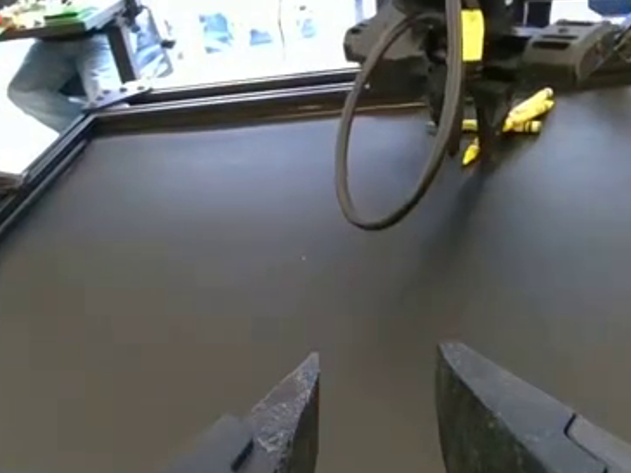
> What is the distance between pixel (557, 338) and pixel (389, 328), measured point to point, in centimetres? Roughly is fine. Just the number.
8
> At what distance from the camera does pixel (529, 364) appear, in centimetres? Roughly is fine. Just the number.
25
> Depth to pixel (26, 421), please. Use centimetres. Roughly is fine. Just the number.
26
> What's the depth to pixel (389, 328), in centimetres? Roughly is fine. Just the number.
29
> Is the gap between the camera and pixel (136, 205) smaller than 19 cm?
no
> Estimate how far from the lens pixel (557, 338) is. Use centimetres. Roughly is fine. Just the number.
26
